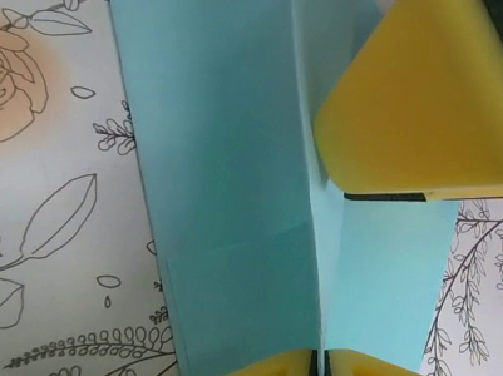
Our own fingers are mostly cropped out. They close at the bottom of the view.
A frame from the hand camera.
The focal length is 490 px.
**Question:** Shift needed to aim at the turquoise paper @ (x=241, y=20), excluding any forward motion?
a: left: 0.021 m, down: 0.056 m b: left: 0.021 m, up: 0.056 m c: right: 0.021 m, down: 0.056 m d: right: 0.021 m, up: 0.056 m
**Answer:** b

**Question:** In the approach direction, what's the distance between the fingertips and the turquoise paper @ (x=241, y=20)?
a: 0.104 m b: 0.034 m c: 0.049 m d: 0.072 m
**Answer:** d

